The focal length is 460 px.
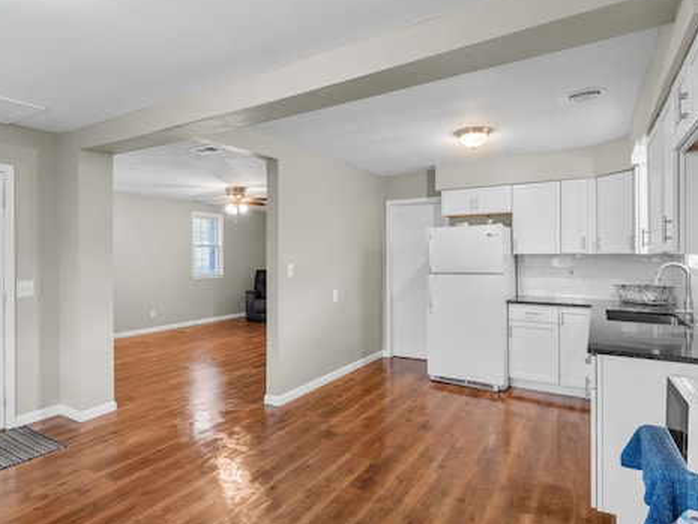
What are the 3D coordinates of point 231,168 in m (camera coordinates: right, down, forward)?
(-1.43, -1.13, 5.47)

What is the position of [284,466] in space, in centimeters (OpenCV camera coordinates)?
(-43, 132, 295)

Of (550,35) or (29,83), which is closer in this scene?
(550,35)

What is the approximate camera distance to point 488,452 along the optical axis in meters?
3.29

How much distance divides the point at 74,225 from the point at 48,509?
7.04ft

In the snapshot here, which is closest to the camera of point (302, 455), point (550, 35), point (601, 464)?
point (550, 35)

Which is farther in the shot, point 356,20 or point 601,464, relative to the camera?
point 601,464

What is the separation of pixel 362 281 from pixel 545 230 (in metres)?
2.01

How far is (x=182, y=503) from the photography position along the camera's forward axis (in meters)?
2.43

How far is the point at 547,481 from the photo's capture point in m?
2.91

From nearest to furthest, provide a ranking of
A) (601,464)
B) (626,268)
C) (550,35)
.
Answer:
(550,35) < (601,464) < (626,268)

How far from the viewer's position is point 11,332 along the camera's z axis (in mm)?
3351

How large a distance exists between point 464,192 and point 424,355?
2035 millimetres

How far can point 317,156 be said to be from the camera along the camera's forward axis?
4672mm

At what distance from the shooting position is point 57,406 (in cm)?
367

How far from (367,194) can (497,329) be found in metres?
2.13

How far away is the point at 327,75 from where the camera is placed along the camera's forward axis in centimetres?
231

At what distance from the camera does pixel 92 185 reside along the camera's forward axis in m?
3.63

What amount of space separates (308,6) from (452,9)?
1.96ft

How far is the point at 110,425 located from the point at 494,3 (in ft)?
12.2

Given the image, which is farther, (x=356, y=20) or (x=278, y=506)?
(x=278, y=506)

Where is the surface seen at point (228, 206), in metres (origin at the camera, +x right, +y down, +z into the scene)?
(-2.09, -0.96, 7.78)

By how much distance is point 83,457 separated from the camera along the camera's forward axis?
2928 mm
